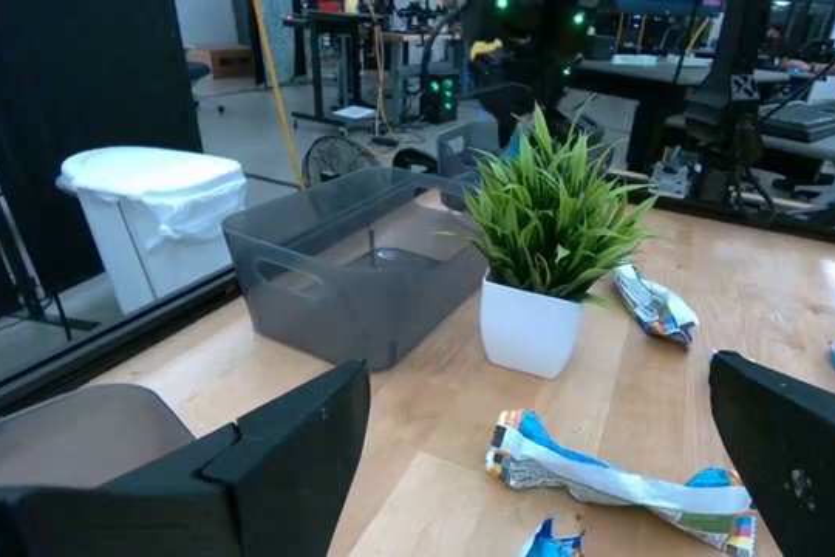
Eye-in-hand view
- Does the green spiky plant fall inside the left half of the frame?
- no
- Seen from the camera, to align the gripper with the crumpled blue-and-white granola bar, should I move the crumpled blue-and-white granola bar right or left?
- left
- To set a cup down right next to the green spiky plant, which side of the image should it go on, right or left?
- right
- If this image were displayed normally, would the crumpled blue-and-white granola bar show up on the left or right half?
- right
